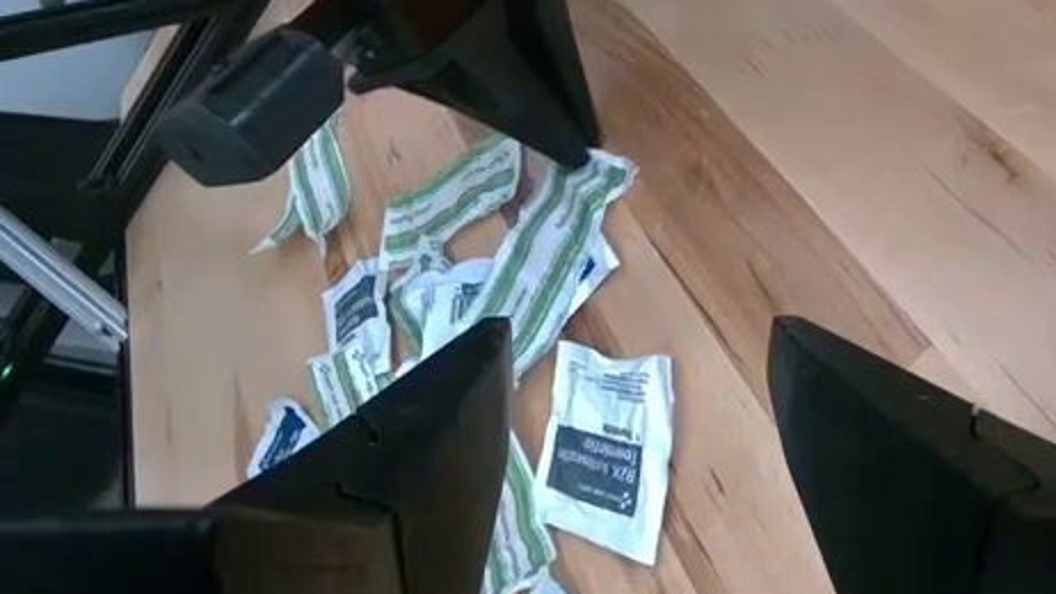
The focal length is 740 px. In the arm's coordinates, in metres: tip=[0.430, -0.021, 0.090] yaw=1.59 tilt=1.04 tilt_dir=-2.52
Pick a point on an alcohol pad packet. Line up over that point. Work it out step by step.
Alcohol pad packet: at (609, 423)
Spot straight below the gripper: (907, 421)
Error right in the picture: about -0.085 m
Error up in the picture: about 0.009 m
Picture right, in the arm's axes = (cos(yaw), sin(yaw)) = (cos(1.59), sin(1.59)) = (-0.019, 1.000)
Picture up, in the arm's axes = (-sin(yaw), cos(yaw)) = (-1.000, -0.019)
Move = error right * picture right + error up * picture up = -0.085 * (-0.019, 1.000) + 0.009 * (-1.000, -0.019) = (-0.007, -0.085) m
New position = tip + move = (0.430, -0.021) + (-0.007, -0.085) = (0.423, -0.106) m
Length of the move = sqrt((-0.007)^2 + (-0.085)^2) = 0.085 m
Already lined up (within 0.02 m)? 0.085 >= 0.02, so no
